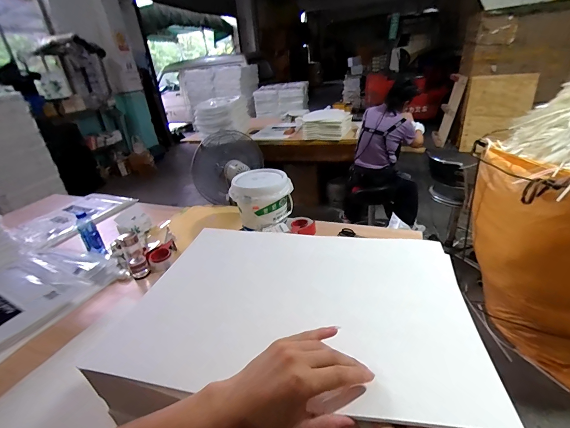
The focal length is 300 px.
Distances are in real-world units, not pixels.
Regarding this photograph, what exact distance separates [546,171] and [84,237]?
2.02m

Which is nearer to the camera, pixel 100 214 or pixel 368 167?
pixel 100 214

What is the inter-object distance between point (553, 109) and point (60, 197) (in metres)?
2.87

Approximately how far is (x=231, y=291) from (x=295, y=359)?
0.55 meters

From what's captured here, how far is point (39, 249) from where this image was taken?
137.3cm

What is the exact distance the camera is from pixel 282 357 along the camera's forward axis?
326 mm

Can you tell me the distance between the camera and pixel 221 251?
77.6cm

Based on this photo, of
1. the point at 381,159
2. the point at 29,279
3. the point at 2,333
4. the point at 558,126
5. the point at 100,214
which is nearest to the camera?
the point at 2,333

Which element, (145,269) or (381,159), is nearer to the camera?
(145,269)

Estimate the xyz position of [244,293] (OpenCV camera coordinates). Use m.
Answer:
(-0.118, 0.228, 0.849)

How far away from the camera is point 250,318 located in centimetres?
87.5

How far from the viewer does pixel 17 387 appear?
2.544 feet

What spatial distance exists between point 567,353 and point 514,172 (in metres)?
0.92

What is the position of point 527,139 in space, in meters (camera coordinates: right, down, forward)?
(1.180, -0.362, 1.446)

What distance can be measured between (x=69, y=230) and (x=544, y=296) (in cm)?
242.5

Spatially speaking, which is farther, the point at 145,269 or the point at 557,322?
the point at 557,322

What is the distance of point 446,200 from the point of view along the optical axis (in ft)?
6.35

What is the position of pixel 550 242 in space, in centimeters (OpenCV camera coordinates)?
(113.8, 12.3, 127.4)

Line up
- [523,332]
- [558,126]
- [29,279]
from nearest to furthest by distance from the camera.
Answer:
1. [29,279]
2. [558,126]
3. [523,332]

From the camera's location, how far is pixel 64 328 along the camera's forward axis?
3.396 ft

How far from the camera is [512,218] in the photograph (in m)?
1.38

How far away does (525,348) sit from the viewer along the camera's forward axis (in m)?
1.56

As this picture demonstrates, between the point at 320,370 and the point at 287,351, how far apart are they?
0.135 ft
